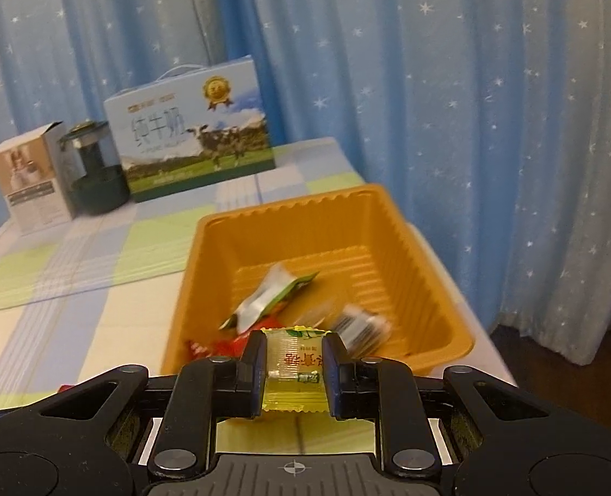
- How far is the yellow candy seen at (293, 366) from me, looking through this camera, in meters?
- About 0.126 m
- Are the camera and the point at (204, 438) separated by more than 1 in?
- Yes
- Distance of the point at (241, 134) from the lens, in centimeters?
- About 69.0 cm
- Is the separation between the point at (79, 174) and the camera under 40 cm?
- No
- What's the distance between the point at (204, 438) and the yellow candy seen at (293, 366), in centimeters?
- About 6.5 cm
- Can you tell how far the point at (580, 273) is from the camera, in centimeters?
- About 94.5 cm
